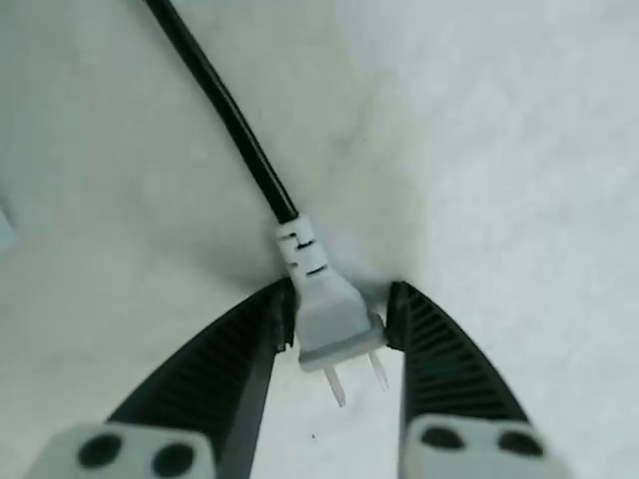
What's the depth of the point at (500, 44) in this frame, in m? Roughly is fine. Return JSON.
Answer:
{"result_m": 0.09}
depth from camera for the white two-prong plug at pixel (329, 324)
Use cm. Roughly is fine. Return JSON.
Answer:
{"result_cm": 12}
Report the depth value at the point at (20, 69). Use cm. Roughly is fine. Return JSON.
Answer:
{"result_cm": 10}
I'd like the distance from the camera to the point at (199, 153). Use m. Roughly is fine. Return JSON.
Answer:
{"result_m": 0.10}
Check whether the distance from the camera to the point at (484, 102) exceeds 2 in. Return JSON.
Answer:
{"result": true}
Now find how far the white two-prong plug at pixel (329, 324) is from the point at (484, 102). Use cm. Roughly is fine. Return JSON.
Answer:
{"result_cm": 6}
